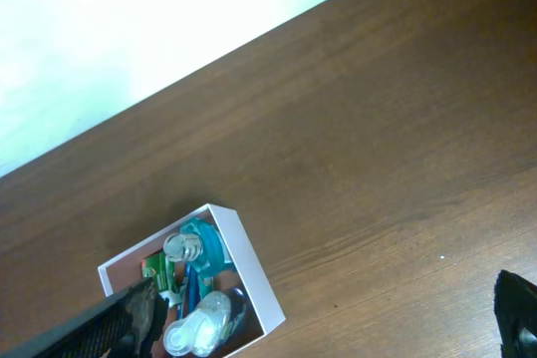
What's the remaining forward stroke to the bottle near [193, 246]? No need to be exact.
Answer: 0.23 m
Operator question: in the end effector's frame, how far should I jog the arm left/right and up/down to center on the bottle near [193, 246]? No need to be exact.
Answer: Left 0.14 m, down 0.15 m
